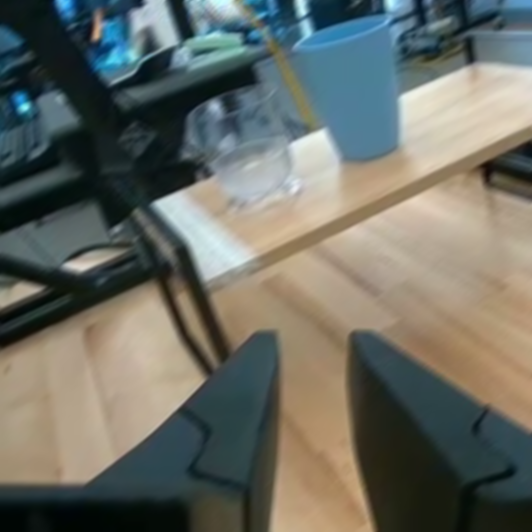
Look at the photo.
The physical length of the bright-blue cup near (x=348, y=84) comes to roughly 11.3 cm.
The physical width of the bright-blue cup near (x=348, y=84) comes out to 7.2 cm.
